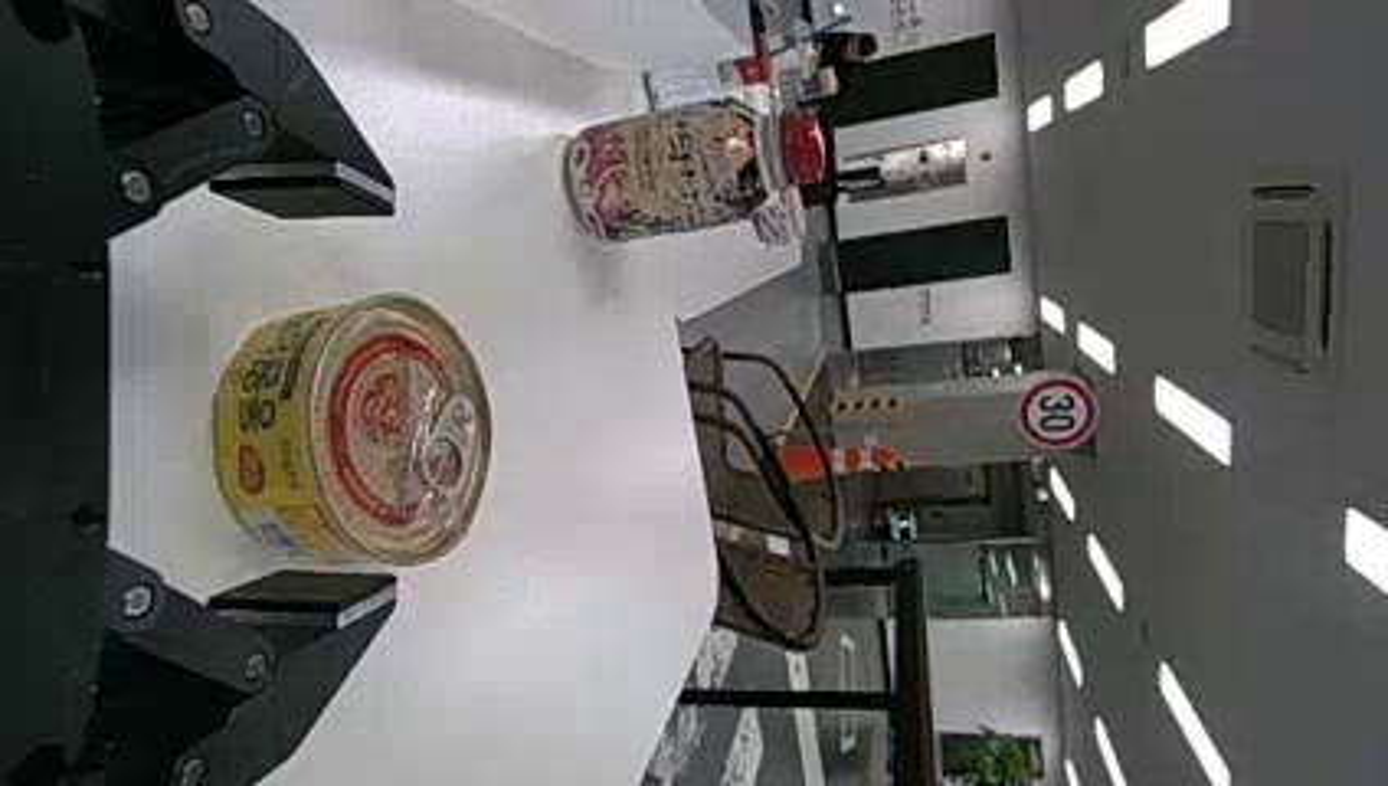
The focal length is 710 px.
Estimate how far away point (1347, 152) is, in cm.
270.3
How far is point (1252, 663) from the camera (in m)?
3.724
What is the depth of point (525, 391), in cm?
32.1
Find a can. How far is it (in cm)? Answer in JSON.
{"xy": [348, 407], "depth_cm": 18.3}
